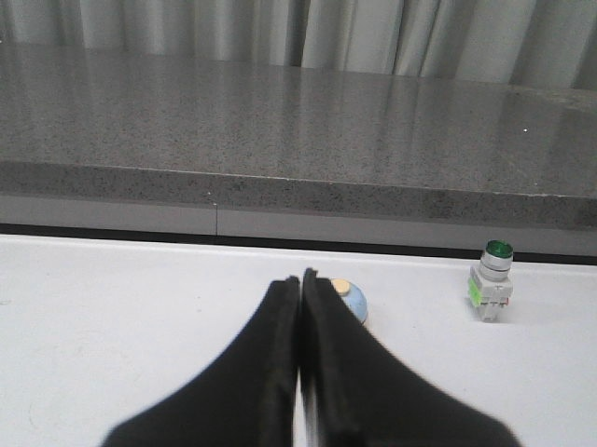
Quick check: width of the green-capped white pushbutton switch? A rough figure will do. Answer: 4 cm
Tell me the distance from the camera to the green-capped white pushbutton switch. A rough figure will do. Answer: 45 cm
